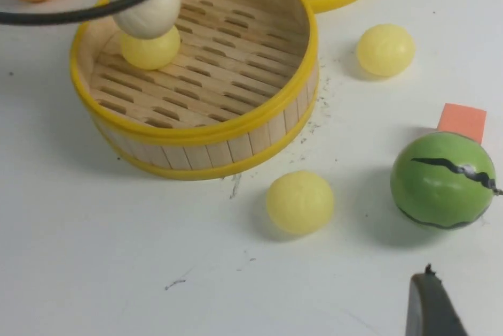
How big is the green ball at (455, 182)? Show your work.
True size: about 7.3 cm
Edge pixels: (392, 169), (495, 191)
Size in pixels = sqrt((495 - 392)^2 + (191 - 169)^2) = 105 px
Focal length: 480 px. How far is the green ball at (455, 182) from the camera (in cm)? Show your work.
Distance = focal length * true size / size in pixels = 480 * 7.3 / 105 = 33.4 cm
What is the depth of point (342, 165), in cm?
42.9
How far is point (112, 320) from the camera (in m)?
0.37
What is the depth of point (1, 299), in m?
0.39
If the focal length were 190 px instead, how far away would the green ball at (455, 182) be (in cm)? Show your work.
Distance = focal length * true size / size in pixels = 190 * 7.3 / 105 = 13.2 cm
